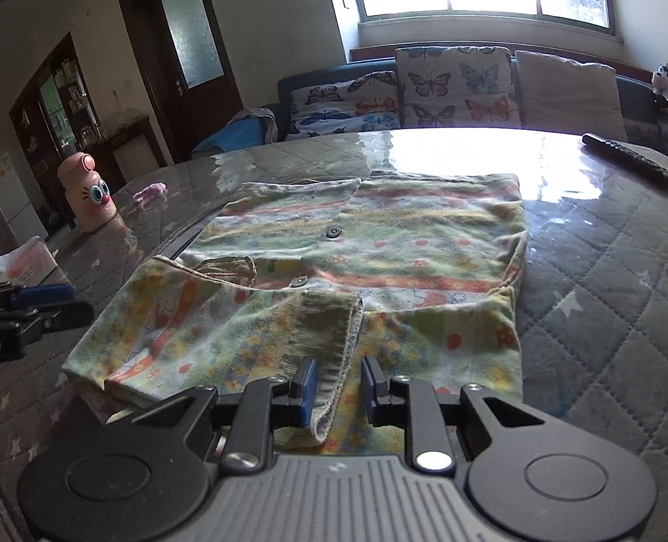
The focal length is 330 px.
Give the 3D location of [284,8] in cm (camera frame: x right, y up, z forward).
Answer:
(-30.6, 162.7, 152.2)

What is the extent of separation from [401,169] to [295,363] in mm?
288

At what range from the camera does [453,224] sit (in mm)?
262

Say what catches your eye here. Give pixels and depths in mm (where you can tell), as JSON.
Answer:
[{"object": "black remote", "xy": [626, 160]}, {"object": "pink bottle", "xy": [88, 193], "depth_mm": 469}, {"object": "tissue box", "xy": [24, 263]}, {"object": "glass-covered round table", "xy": [602, 267]}, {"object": "ribbed sleeve cuff", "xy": [333, 333], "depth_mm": 184}]

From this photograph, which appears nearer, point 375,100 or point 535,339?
point 535,339

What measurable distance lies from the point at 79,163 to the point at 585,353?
28.45 inches

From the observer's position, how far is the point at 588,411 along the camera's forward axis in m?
0.120

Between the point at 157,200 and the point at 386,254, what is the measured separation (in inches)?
17.98

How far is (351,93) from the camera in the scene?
62.55 inches

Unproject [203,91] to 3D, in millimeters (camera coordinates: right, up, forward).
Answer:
(-1079, 1495, 2264)

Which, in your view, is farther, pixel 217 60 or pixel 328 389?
pixel 217 60

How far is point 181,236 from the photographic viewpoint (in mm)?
379

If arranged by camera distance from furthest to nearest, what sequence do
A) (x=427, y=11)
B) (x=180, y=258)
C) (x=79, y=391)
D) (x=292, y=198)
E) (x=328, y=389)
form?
(x=427, y=11)
(x=292, y=198)
(x=180, y=258)
(x=79, y=391)
(x=328, y=389)

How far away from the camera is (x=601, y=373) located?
0.133 metres

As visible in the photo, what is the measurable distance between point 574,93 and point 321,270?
1757 millimetres

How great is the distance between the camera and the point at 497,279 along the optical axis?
0.666 feet

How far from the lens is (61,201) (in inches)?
121.75

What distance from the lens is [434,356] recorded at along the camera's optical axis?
0.543ft
